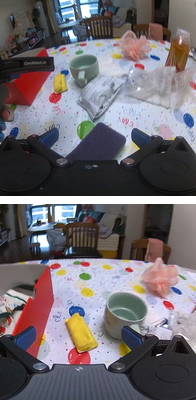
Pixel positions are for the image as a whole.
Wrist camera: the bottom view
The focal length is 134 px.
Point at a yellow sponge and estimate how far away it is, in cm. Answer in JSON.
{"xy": [81, 333], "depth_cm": 26.0}
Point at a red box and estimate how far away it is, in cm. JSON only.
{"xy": [37, 301], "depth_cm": 24.3}
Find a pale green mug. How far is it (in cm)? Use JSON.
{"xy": [125, 312], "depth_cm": 29.2}
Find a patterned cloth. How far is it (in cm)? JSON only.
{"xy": [5, 312], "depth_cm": 23.8}
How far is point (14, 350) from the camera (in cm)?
7.2
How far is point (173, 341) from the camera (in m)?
0.07
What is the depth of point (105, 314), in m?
0.26
